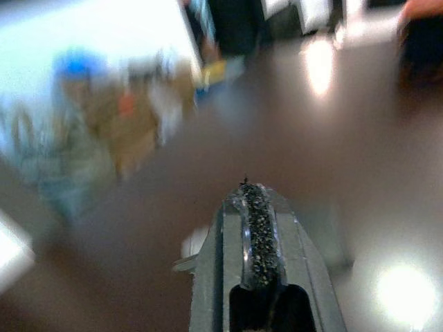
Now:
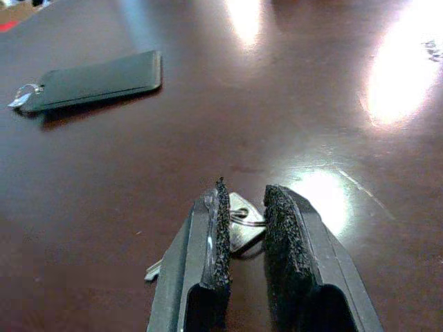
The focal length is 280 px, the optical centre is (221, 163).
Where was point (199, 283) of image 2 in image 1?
on the gripper
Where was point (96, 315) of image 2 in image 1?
out of view
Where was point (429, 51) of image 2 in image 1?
out of view
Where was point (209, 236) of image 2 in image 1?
on the gripper
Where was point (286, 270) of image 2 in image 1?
on the gripper
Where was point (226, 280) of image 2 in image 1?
on the gripper
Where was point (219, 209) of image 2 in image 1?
on the gripper
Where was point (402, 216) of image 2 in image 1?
out of view
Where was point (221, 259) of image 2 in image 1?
on the gripper
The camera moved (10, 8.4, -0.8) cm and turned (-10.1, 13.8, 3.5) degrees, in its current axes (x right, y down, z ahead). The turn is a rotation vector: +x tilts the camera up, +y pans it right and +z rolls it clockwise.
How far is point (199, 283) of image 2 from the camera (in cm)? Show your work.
Same point in image 1: it moves with the camera, so can't triangulate
Depth ~ 6.6 cm
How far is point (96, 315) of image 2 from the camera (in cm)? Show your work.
Same point in image 1: out of view, so can't triangulate
Depth ~ 11.0 cm
